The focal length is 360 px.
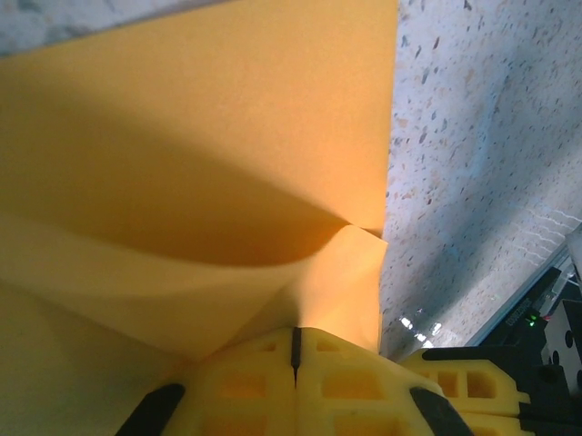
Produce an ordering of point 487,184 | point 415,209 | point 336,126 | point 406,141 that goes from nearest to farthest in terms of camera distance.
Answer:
point 336,126 < point 406,141 < point 415,209 < point 487,184

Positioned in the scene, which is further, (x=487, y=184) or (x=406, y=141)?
(x=487, y=184)

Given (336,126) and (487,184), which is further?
(487,184)

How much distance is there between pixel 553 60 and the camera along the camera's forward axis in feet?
0.417

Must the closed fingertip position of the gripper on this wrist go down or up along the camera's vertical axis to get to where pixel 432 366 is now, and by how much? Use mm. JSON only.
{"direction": "down", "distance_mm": 27}

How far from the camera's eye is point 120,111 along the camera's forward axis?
43 mm

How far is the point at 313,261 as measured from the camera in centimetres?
8.3

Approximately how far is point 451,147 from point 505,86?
2.9 cm

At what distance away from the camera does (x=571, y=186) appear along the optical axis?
10.22 inches

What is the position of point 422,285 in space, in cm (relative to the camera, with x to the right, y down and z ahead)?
(5.4, 2.8, 14.4)

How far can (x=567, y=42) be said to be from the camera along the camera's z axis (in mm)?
129

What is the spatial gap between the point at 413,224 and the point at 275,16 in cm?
8.1

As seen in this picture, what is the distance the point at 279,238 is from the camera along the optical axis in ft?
0.236

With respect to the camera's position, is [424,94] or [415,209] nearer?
[424,94]

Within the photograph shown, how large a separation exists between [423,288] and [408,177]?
0.067m

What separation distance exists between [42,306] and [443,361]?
145 mm

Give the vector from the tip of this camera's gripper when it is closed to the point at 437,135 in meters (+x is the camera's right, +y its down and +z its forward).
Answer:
(0.039, -0.057, 0.004)

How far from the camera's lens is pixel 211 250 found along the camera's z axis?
0.063 m

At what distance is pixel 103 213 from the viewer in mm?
48

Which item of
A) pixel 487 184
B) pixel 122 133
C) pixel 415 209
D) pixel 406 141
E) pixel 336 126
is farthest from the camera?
pixel 487 184

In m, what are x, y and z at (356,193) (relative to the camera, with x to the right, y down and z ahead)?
(0.015, -0.006, 0.082)

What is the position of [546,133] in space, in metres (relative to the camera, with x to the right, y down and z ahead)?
(0.117, -0.038, 0.161)

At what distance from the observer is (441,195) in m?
0.117

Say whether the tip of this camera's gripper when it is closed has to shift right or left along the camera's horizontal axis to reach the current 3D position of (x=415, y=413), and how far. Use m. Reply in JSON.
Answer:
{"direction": "right", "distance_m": 0.018}

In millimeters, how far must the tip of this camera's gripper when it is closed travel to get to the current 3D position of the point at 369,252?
33

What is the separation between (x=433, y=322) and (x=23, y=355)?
6.86 inches
